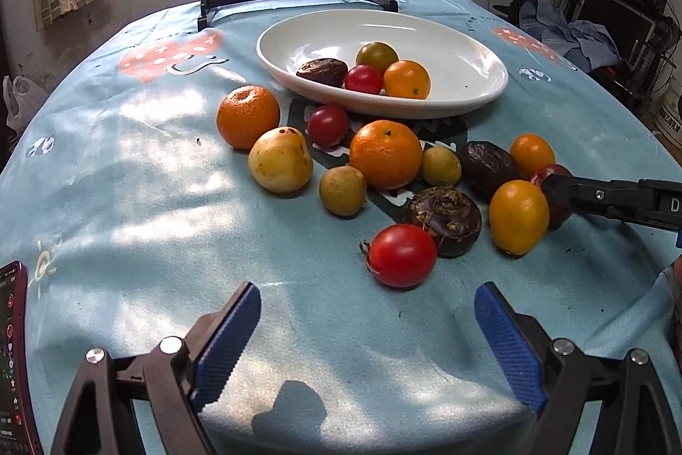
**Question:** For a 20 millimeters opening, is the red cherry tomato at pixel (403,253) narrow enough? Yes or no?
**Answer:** No

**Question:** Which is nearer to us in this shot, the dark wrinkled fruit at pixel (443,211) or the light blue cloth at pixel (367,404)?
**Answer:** The light blue cloth is closest.

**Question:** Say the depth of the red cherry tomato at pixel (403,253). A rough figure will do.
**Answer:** Approximately 132 millimeters.

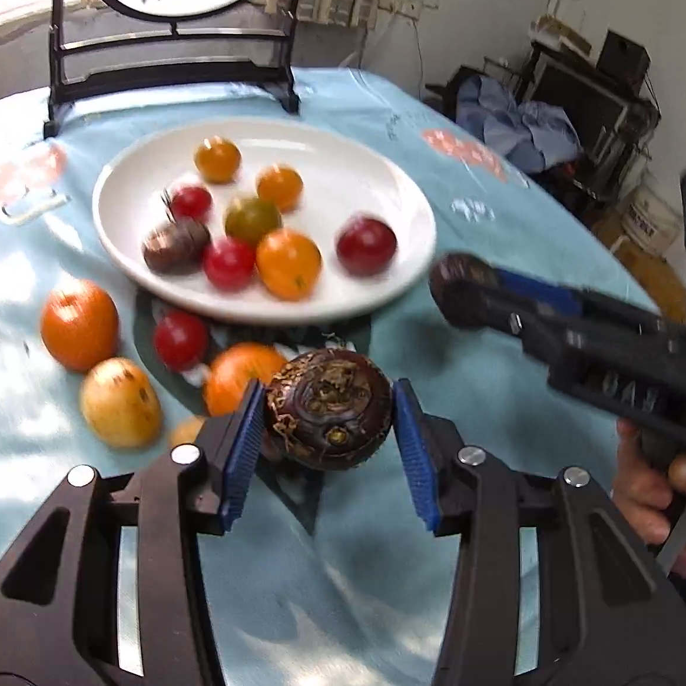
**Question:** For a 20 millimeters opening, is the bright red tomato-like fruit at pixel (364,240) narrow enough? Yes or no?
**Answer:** No

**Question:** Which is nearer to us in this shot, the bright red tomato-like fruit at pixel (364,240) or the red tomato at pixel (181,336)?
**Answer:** The red tomato is closest.

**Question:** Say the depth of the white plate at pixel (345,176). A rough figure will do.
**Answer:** Approximately 334 millimeters.

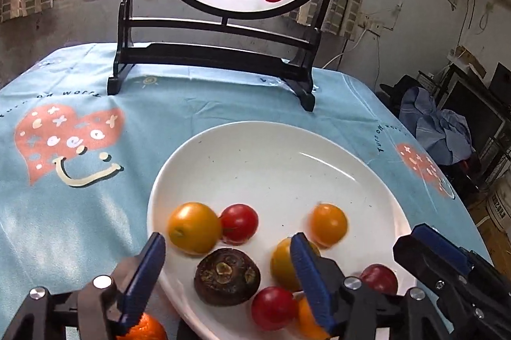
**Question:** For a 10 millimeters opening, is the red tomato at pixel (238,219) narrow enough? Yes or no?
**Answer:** No

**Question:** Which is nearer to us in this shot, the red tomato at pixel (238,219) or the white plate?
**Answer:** The red tomato is closest.

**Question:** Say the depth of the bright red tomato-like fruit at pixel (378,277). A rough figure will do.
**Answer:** Approximately 143 millimeters.

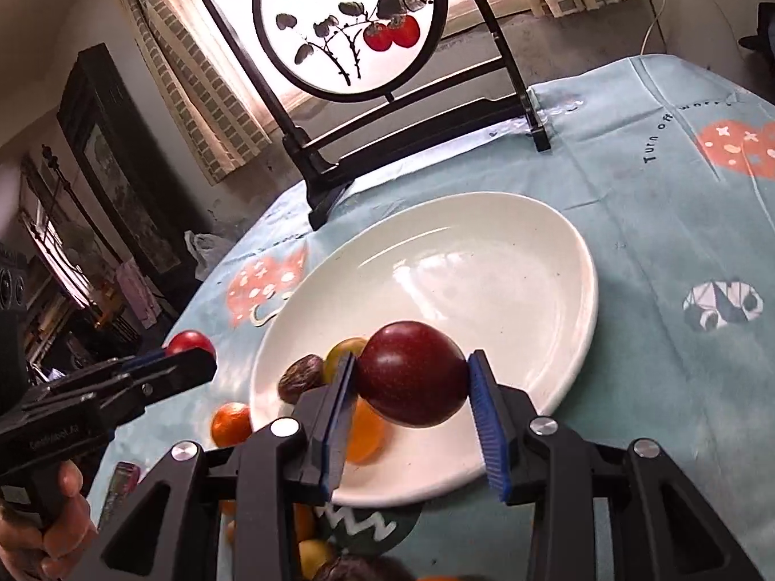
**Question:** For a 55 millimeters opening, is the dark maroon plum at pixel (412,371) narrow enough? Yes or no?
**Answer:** Yes

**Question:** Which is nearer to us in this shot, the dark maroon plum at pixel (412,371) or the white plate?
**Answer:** The dark maroon plum is closest.

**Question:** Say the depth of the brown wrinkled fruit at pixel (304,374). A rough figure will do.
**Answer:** Approximately 228 millimeters.

